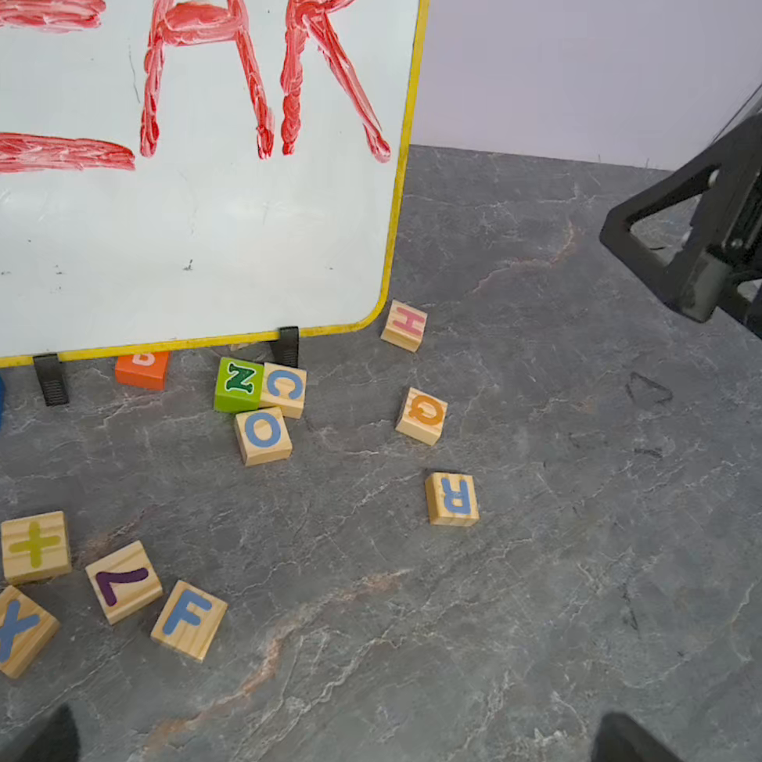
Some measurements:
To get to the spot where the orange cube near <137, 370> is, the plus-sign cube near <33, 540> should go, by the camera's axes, 1.3 inches right, 3.6 inches up and 2.4 inches forward.
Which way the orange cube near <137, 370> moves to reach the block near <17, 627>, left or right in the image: left.
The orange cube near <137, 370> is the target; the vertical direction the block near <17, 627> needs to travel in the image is up.
